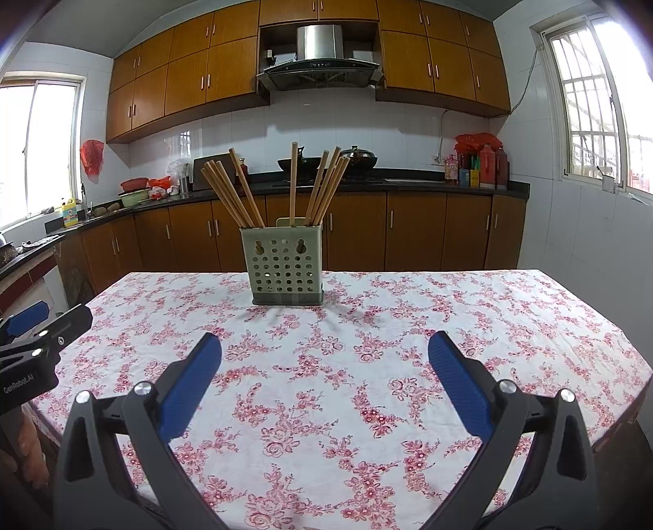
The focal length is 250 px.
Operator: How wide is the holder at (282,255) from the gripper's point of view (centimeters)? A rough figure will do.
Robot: 13 centimeters
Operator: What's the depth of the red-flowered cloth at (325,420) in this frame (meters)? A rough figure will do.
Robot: 0.22 meters
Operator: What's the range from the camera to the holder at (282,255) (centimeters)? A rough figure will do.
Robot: 40 centimeters
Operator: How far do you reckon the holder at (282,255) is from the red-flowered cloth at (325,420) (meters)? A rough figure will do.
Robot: 0.26 meters
